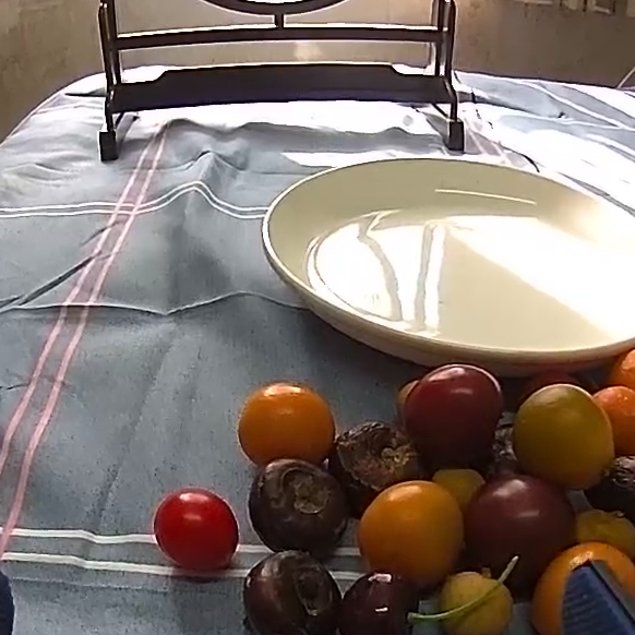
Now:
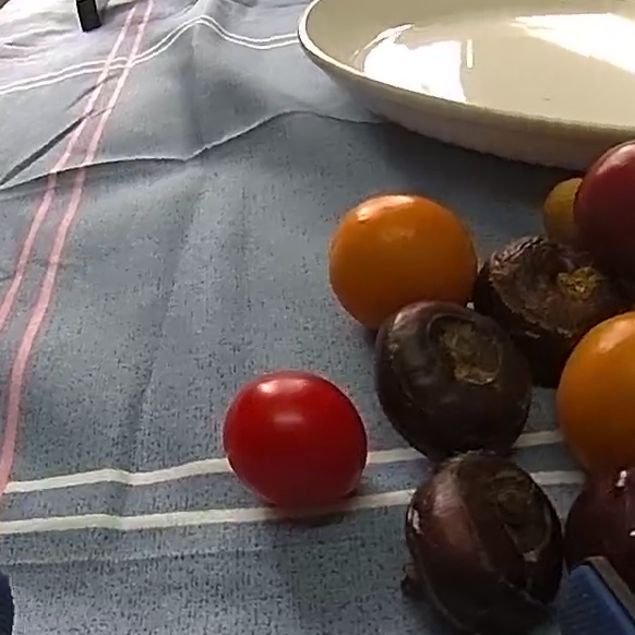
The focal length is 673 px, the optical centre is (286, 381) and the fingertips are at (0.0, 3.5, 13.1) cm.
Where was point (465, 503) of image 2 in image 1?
[275, 576]
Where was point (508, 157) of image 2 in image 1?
[388, 353]
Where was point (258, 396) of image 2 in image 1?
[177, 501]
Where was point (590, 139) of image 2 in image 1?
[440, 351]
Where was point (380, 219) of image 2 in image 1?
[275, 400]
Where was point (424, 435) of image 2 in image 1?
[273, 539]
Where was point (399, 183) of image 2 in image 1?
[307, 364]
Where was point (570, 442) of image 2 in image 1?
[362, 555]
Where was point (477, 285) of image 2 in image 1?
[331, 449]
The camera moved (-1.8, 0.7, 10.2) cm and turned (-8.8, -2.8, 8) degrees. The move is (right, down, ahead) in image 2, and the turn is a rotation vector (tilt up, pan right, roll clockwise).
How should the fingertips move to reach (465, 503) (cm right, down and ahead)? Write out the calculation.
Match in image 1: (275, 576)
Lens distortion: small
Without the rotation = (275, 576) rotated by (8.8, 2.8, -8) degrees = (327, 466)
Parallax in x = 327 - 465 = -138 px
Pixels from centre = 327 - 286 = 41 px
Depth = (focal length * move right - pixels from centre * move ahead) / parallax = (673 * (-1.8) - 41 * 10.2) / (-138) = (-1211.4 - 418.2) / (-138) = -1629.6 / (-138) = 11.8 cm
Right of the camera: about 3.3 cm
Down from the camera: about 2.2 cm
From the fingertips = (right, down, depth) - fingertips = (3.3, 2.2, 11.8) - (0.0, 3.5, 13.1) = (3.3, -1.3, -1.3) cm
Between the fingers? maybe
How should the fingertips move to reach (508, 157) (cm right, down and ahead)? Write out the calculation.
Match in image 1: (388, 353)
Lens distortion: too large to triangulate
Estimated depth: about 21.8 cm
Right of the camera: about 7.8 cm
Down from the camera: about -7.9 cm
From the fingertips = (right, down, depth) - fingertips = (7.8, -7.9, 21.8) - (0.0, 3.5, 13.1) = (7.8, -11.4, 8.7) cm
Between the fingers? no
